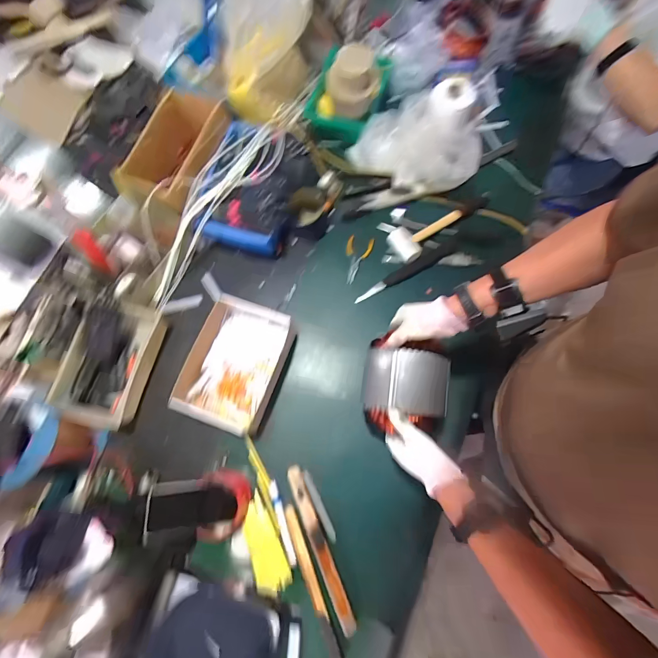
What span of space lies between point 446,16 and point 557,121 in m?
0.486

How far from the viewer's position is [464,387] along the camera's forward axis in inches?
29.62

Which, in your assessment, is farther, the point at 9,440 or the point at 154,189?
the point at 154,189

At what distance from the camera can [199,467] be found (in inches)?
27.42

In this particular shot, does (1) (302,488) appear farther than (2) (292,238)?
No

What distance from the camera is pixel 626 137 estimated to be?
1.021 meters

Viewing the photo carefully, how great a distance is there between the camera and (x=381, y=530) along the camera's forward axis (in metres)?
0.743

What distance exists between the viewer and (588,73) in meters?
0.894

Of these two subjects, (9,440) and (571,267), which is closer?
(571,267)

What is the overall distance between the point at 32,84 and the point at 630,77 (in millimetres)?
1661

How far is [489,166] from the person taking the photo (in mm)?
864

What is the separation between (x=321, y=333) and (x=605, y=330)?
57.2 cm

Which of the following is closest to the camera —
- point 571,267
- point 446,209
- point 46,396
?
point 571,267

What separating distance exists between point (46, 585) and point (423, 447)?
0.703 meters

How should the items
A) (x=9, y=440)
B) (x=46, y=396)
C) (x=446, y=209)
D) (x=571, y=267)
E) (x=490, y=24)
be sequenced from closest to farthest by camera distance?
(x=571, y=267) → (x=9, y=440) → (x=46, y=396) → (x=446, y=209) → (x=490, y=24)

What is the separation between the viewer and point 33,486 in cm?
65.4

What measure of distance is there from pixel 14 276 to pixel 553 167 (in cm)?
159.8

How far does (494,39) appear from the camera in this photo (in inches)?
38.95

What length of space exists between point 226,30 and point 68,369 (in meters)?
1.002

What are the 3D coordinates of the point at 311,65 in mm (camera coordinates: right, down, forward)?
(-54, -814, 1038)

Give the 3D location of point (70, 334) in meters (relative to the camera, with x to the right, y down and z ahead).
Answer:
(-0.564, 0.013, 0.730)

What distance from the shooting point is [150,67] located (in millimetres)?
1021

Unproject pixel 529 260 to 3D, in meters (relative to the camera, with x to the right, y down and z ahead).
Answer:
(0.277, -0.094, 0.464)
